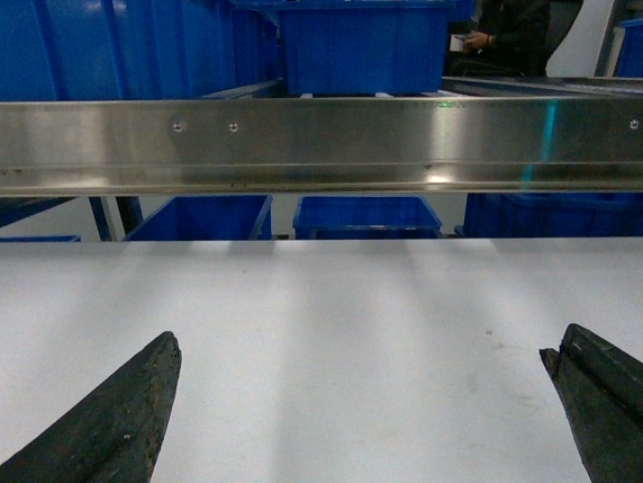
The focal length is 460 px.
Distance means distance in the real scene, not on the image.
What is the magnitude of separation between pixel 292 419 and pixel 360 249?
254mm

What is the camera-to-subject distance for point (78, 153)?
1.551 feet

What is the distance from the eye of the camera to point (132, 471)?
0.263 feet

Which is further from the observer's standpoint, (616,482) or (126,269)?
(126,269)

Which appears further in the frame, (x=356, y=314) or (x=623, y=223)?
(x=623, y=223)

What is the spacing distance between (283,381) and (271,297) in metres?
0.116

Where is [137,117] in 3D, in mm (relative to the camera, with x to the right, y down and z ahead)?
(-182, -123, 457)

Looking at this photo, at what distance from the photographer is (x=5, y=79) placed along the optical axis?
45.9 centimetres

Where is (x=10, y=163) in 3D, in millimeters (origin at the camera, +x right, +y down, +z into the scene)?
(-323, -81, 479)

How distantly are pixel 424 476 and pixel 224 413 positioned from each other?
0.150m

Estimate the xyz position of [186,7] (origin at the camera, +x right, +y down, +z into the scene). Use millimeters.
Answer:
(-164, -284, 557)

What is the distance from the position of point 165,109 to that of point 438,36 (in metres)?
0.633

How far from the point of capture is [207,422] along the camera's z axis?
13.15 inches

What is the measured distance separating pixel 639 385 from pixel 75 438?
92mm

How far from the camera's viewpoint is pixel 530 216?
0.817 metres

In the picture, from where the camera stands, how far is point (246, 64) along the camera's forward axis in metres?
0.891

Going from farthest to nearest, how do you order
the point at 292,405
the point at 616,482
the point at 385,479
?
the point at 292,405 → the point at 385,479 → the point at 616,482

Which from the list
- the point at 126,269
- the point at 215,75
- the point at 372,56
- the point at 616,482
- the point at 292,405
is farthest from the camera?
the point at 372,56

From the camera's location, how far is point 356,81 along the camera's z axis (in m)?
0.918

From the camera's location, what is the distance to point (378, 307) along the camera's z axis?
0.451 meters

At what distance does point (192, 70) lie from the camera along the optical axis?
0.598m

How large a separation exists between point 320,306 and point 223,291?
0.107 meters

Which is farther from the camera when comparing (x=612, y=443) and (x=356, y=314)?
(x=356, y=314)
